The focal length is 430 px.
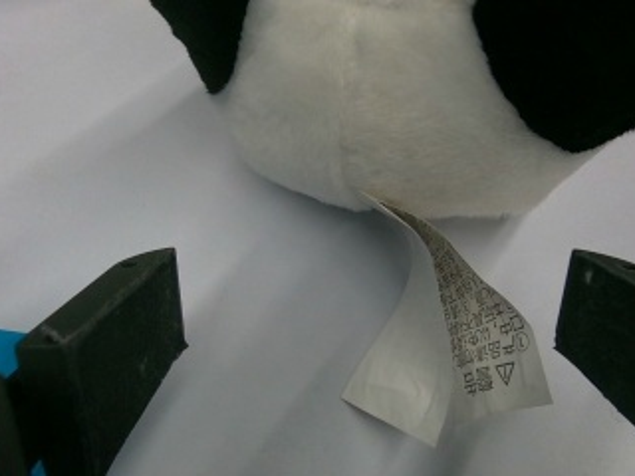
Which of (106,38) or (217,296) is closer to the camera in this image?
(217,296)

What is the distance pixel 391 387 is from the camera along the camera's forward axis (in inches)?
5.08

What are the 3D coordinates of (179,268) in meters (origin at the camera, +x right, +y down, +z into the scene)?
(-0.050, 0.011, 0.157)

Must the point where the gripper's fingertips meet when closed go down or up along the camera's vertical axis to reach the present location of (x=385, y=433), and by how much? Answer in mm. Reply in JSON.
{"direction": "down", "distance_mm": 48}

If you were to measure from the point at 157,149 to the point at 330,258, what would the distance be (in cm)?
9.4

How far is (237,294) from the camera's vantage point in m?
0.150

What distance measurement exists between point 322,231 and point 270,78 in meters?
0.063

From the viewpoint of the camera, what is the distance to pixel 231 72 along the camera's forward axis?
123 mm

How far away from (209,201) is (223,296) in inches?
1.70

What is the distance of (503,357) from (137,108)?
18.9cm

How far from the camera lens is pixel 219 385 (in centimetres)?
13.3

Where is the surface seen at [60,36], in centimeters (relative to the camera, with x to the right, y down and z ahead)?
(-14.3, -11.2, 24.3)

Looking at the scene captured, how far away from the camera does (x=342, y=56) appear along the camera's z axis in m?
0.102

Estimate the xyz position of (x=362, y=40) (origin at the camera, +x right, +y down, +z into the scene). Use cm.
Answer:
(1.0, -4.6, 9.9)

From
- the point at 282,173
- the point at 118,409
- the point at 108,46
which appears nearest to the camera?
the point at 118,409

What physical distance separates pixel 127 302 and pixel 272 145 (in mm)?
72

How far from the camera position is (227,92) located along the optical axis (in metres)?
0.129

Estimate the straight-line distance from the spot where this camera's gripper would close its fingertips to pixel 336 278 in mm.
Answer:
39

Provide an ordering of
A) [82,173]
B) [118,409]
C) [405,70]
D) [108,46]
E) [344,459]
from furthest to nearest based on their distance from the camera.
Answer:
1. [108,46]
2. [82,173]
3. [344,459]
4. [405,70]
5. [118,409]

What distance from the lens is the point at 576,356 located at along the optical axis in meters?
0.089

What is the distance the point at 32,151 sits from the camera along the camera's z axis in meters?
0.194

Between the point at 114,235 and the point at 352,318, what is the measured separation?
9.7cm

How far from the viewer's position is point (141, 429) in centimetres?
12.7

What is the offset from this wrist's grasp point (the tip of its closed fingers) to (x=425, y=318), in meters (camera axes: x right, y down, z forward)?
(0.022, 0.019, 0.028)

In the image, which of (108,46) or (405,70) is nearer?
(405,70)

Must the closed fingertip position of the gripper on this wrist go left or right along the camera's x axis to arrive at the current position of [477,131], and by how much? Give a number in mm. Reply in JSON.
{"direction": "right", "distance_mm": 25}

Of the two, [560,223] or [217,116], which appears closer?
[560,223]
